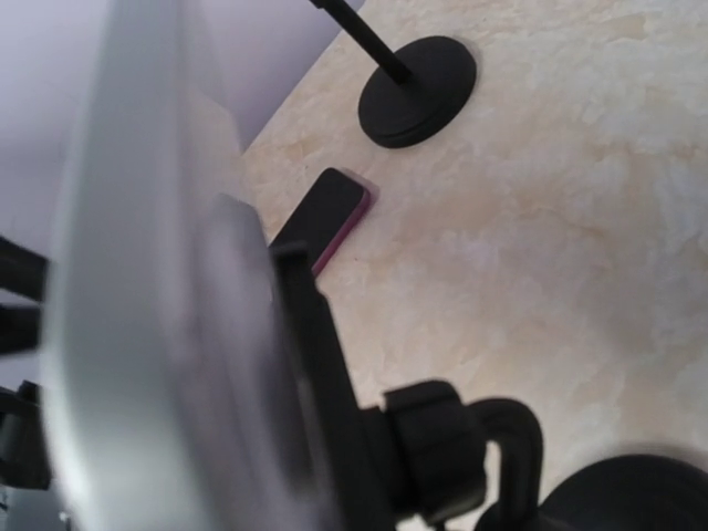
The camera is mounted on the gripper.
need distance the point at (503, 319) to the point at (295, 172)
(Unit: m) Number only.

0.283

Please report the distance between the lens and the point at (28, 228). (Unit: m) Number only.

0.584

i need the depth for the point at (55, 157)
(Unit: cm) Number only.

56.5

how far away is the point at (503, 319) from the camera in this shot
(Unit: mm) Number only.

331

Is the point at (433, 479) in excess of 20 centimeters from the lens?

no

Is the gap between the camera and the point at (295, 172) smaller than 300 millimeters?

no

